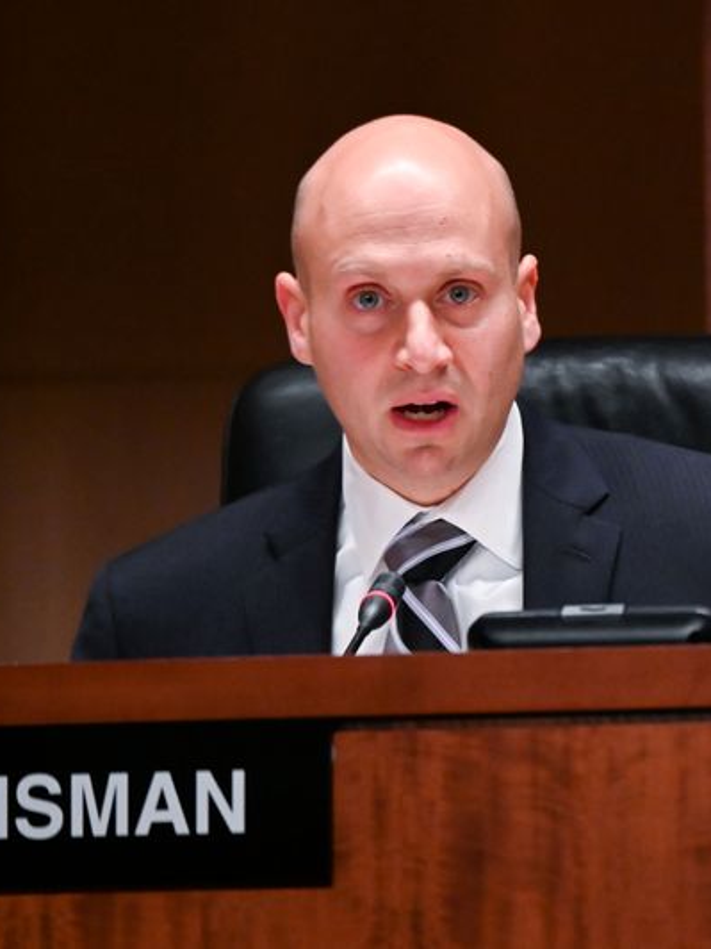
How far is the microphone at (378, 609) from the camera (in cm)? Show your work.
Edges: (398, 574), (346, 656)
Physical size across the line of sight ~ 6.2 cm
Size in the image = sqrt((398 - 346)**2 + (656 - 574)**2) = 97 px
Focal length ~ 9930 px
Distance from the camera = focal length * physical size / size in the image = 9930 * 6.2 / 97 = 634.7 cm
